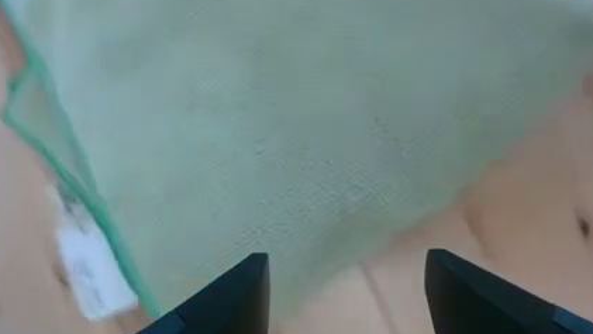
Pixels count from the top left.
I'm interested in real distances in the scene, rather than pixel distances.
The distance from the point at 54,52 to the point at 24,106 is 3.7 centimetres.
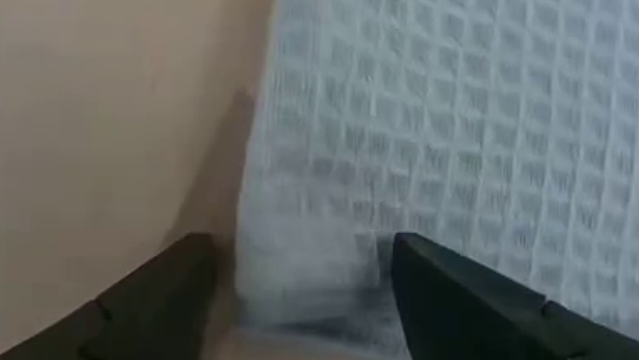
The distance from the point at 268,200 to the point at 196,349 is 2.9 centimetres.
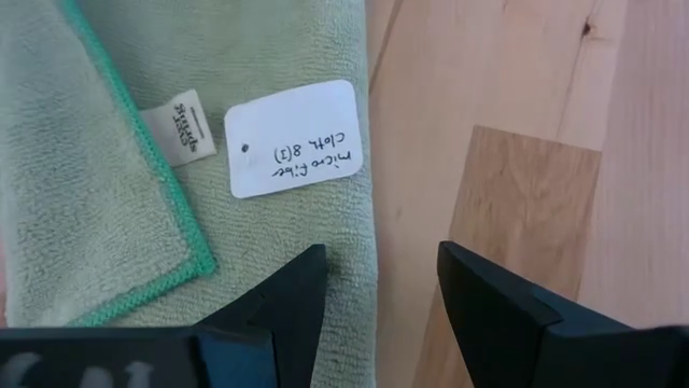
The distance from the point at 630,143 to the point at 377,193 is 9.3 centimetres.
